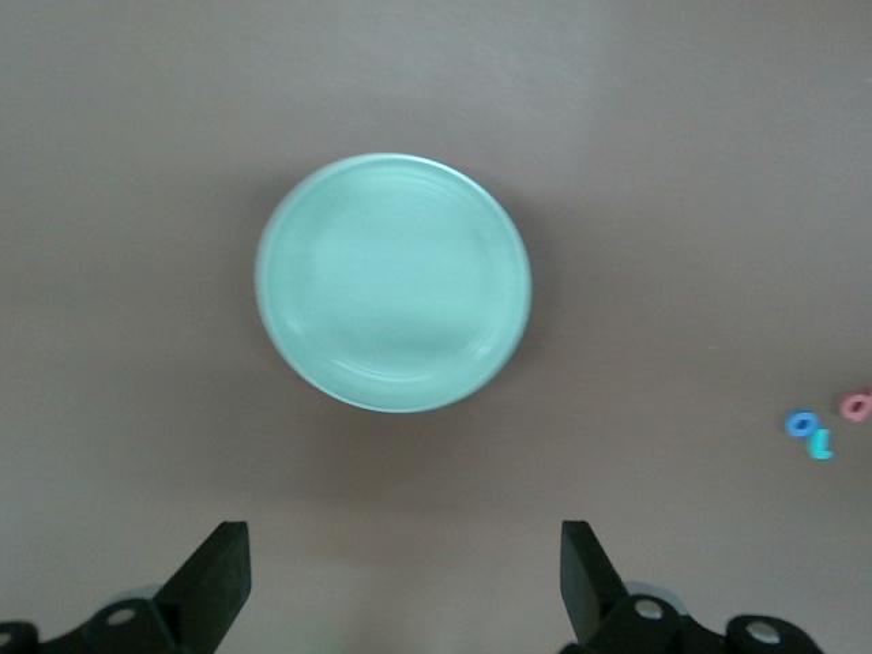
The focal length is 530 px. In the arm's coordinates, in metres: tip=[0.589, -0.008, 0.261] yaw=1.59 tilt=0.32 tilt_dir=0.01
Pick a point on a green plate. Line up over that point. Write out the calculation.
Green plate: pixel (393, 284)
Going straight down, the gripper lands at: (425, 277)
Error right in the image ≈ -0.026 m
Error up in the image ≈ -0.005 m
Image right, in the arm's axes = (cos(yaw), sin(yaw)) = (cos(1.59), sin(1.59)) = (-0.019, 1.000)
Image up, in the arm's axes = (-sin(yaw), cos(yaw)) = (-1.000, -0.019)
Move = error right · image right + error up · image up = -0.026 · (-0.019, 1.000) + (-0.005) · (-1.000, -0.019) = (0.005, -0.026) m
New position = tip + move = (0.589, -0.008) + (0.005, -0.026) = (0.594, -0.034) m
Distance to move = √(0.005² + (-0.026)²) = 0.026 m
Lined up before moving (within 0.02 m)? 0.026 ≥ 0.02, so no
